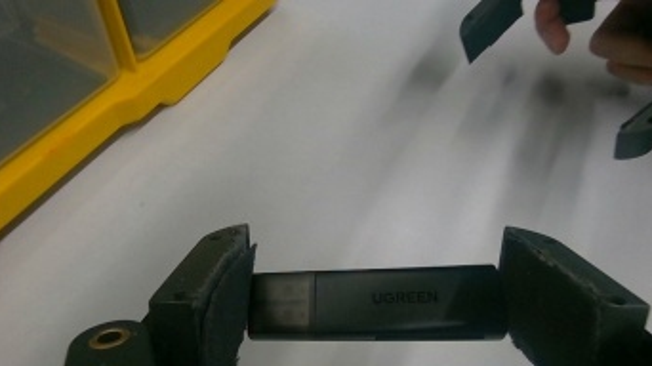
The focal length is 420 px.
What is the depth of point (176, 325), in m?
0.066
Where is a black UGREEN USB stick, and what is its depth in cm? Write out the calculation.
Pixel: (378, 304)
Edge pixels: (250, 303), (502, 303)
Size in the image = 502 - 250 = 252 px
Physical size ≈ 5.3 cm
Depth = focal length × physical size / size in the image = 420 × 5.3 / 252 = 8.8 cm
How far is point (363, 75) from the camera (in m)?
0.265
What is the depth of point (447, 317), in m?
0.085
